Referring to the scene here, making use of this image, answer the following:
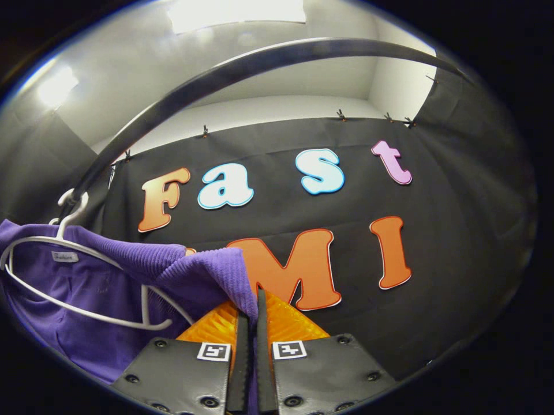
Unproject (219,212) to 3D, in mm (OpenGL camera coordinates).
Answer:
(-221, -24, -687)

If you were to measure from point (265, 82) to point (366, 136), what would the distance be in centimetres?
147.6

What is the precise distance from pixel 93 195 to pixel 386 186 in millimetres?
1488

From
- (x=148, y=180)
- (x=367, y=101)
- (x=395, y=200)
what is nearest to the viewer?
(x=395, y=200)

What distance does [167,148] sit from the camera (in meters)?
0.894

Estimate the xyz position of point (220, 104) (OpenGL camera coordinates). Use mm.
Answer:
(-597, 1349, -1739)

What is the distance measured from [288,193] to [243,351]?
2.184 feet

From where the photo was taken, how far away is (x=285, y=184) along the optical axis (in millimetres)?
728

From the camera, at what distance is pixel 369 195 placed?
27.10 inches

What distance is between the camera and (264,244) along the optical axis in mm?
609

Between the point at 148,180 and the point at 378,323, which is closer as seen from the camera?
the point at 378,323

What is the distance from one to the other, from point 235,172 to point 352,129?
0.683 metres

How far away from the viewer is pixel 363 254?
0.598m

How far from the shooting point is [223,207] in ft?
2.284

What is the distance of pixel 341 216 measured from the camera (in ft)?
2.154

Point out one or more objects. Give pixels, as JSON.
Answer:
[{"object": "ceiling light", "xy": [236, 11]}, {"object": "white hanger", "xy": [76, 309]}, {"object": "dark rail", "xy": [224, 75]}]

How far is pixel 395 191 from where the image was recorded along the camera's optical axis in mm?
691

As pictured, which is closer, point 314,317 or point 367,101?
point 314,317
